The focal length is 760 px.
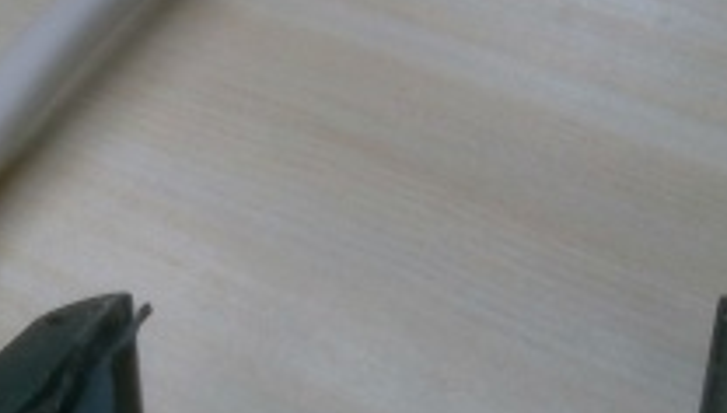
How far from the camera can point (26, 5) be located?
18.8 cm

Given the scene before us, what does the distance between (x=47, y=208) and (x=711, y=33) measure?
146mm

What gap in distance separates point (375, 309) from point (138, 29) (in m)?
0.091

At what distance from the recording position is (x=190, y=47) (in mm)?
177

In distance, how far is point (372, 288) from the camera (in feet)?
0.462

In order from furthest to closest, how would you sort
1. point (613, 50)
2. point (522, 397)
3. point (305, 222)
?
point (613, 50)
point (305, 222)
point (522, 397)

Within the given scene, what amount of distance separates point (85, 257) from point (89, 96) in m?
0.041

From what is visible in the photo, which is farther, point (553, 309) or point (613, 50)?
point (613, 50)

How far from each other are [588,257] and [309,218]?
0.054m

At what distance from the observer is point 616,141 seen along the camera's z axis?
0.514ft

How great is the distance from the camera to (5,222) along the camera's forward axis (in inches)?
6.02

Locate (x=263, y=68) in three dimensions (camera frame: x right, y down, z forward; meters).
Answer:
(-0.022, -0.030, 0.172)

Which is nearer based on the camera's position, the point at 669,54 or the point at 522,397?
the point at 522,397

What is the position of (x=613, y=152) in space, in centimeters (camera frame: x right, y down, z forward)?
(5.0, -1.1, 15.5)

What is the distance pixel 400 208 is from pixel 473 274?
0.066ft

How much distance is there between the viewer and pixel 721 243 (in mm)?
143

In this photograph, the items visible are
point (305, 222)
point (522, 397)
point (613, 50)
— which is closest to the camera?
point (522, 397)

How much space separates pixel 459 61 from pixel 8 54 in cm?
10.0

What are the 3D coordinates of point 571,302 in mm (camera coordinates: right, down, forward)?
(38, 18, 138)

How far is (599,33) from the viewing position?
0.565 ft

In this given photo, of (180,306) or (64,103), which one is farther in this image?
(64,103)

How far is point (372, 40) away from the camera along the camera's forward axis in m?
0.175

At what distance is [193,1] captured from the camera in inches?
7.27
